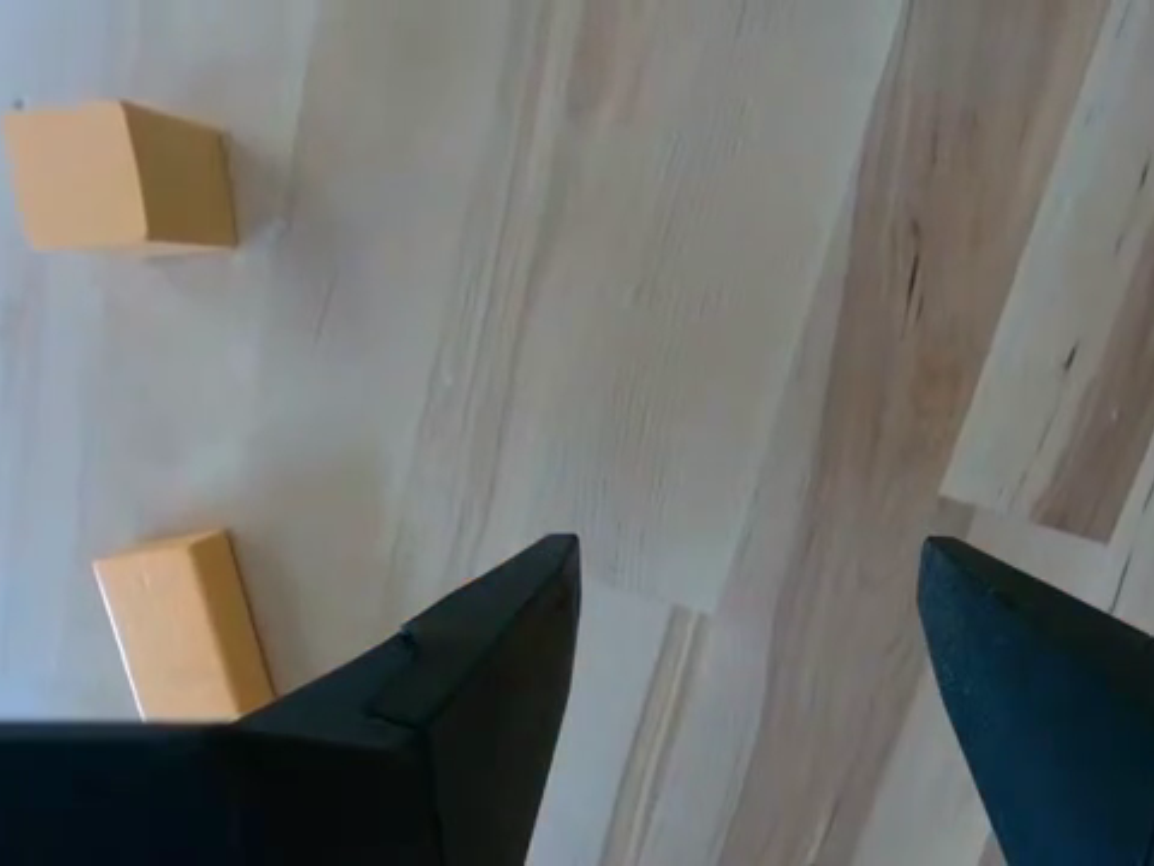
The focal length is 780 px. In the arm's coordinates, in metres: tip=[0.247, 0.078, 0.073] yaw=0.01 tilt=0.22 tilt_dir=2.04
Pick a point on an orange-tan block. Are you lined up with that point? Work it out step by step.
Orange-tan block: pixel (171, 588)
Spot straight below the gripper: (770, 464)
Gap right in the picture: about -0.155 m
Gap up in the picture: about -0.031 m
Picture right, in the arm's axes = (cos(yaw), sin(yaw)) = (cos(0.01), sin(0.01)) = (1.000, 0.010)
Picture up, in the arm's axes = (-sin(yaw), cos(yaw)) = (-0.010, 1.000)
Move = gap right * picture right + gap up * picture up = -0.155 * (1.000, 0.010) + (-0.031) * (-0.010, 1.000) = (-0.155, -0.033) m
New position = tip + move = (0.247, 0.078) + (-0.155, -0.033) = (0.092, 0.045) m
Distance to move = sqrt((-0.155)^2 + (-0.033)^2) = 0.158 m
Lined up (within 0.02 m)? 0.158 >= 0.02, so no
